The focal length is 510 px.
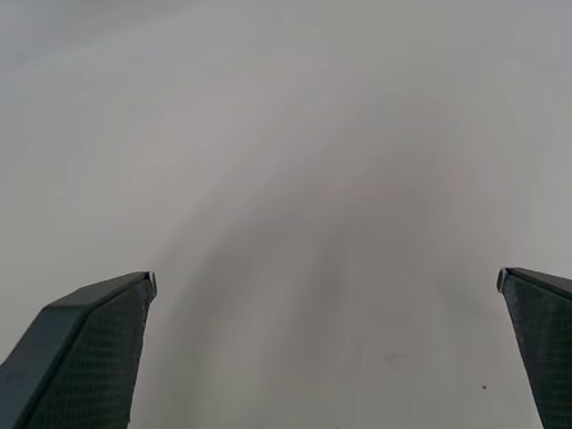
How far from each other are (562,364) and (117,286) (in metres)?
0.074

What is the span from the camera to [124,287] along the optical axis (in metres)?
0.088

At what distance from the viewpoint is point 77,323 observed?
0.228 feet

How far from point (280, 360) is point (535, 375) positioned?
0.212 ft

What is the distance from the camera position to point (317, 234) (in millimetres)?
162

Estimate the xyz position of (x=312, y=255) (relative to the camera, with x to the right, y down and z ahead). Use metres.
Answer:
(0.008, 0.013, 0.156)

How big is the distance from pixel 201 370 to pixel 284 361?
2.1 centimetres

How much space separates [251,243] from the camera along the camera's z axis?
0.522ft

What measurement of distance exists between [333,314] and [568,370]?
2.86 inches

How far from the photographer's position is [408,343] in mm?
131

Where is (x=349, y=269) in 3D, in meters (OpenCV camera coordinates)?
(0.019, 0.017, 0.152)

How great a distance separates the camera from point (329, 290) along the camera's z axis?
0.147 m

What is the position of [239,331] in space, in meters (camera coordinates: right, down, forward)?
(-0.012, 0.032, 0.136)

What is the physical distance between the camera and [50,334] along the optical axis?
0.067m

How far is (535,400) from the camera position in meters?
0.085

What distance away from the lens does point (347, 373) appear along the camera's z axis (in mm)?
127

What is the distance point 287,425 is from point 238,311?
0.117ft

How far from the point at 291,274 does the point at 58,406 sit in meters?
0.094
